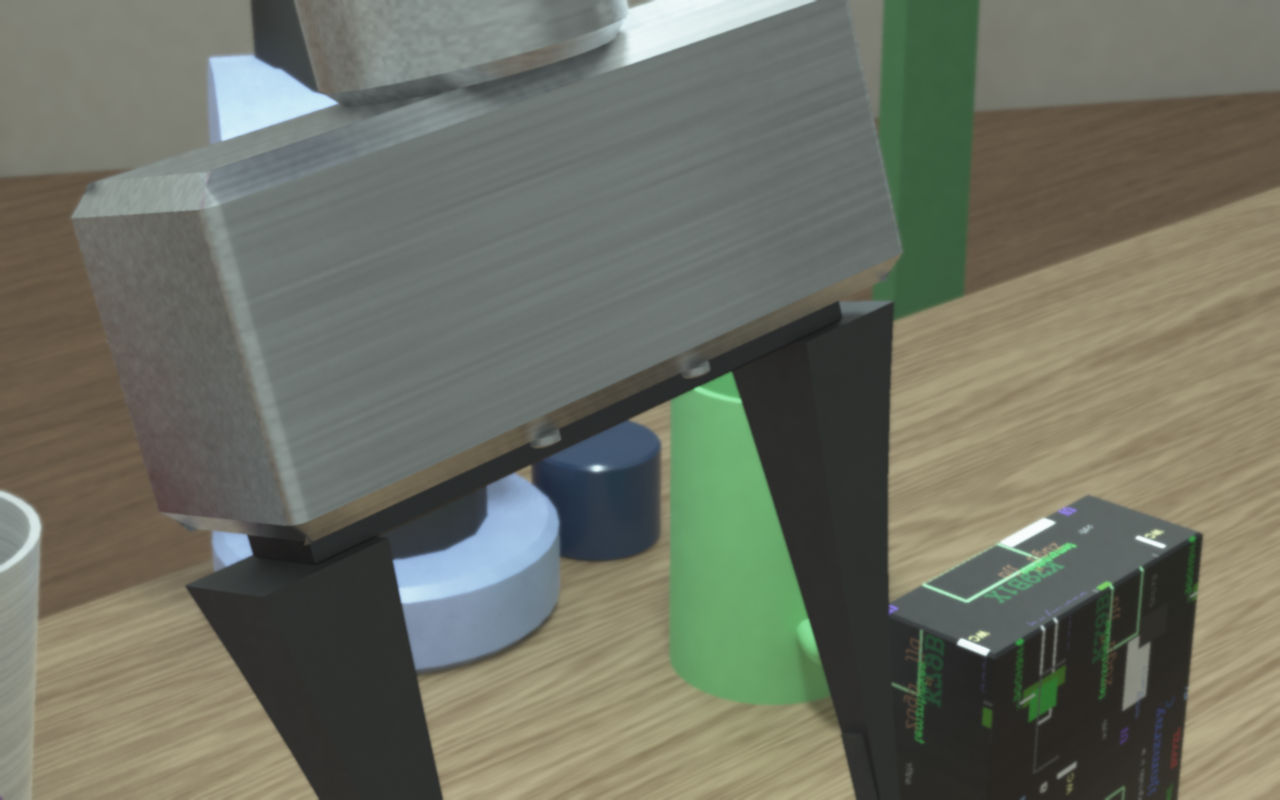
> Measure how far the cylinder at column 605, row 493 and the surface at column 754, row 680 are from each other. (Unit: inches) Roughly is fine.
approximately 5 in
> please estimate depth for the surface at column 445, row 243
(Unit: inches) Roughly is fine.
approximately 15 in
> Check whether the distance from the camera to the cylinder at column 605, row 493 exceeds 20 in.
yes
